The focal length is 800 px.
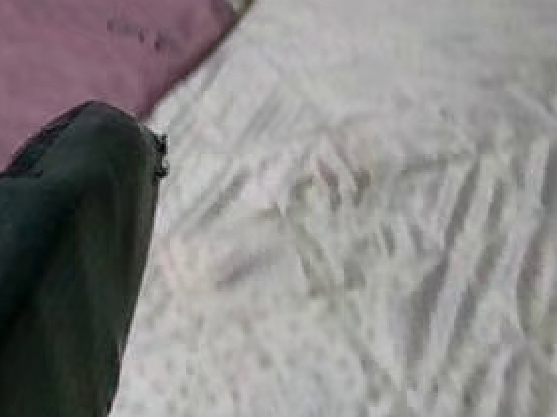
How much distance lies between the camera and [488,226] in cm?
63.4

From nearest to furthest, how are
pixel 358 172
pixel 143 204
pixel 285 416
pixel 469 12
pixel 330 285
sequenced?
pixel 143 204, pixel 285 416, pixel 330 285, pixel 358 172, pixel 469 12

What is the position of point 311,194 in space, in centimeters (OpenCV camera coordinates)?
(2.8, -1.2, 67.4)

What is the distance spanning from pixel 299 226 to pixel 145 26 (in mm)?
342

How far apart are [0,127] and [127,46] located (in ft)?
0.56

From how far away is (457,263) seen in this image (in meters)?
0.61

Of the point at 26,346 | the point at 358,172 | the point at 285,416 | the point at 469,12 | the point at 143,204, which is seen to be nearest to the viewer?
the point at 26,346

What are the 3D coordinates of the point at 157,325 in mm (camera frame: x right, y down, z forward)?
(-82, 79, 577)

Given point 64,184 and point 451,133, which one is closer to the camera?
point 64,184

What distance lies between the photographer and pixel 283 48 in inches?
33.88

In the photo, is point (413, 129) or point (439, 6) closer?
point (413, 129)

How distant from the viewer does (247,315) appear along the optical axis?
578mm

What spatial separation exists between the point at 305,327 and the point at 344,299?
0.04 meters

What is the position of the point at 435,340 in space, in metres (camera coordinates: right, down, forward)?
(0.108, 0.089, 0.552)

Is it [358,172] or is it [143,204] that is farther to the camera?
[358,172]

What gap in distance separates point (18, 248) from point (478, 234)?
1.931 ft

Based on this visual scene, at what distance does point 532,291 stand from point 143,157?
52.9 cm

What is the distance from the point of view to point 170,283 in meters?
0.60

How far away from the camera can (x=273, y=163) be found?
0.71 meters

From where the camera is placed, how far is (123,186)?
0.09m

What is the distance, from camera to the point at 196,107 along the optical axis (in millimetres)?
780

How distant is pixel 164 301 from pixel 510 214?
27.9 cm

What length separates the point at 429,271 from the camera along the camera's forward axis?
60.0cm
